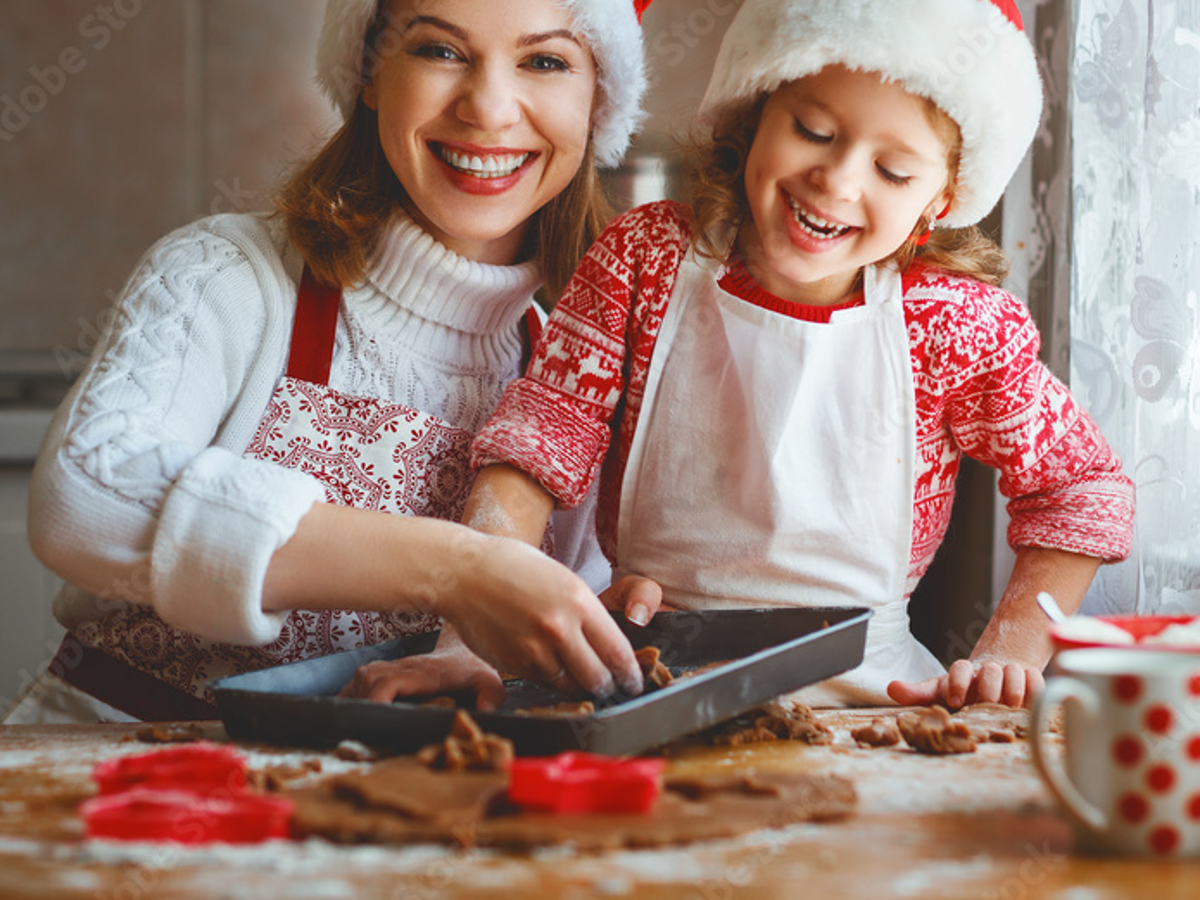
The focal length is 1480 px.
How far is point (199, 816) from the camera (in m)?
0.744
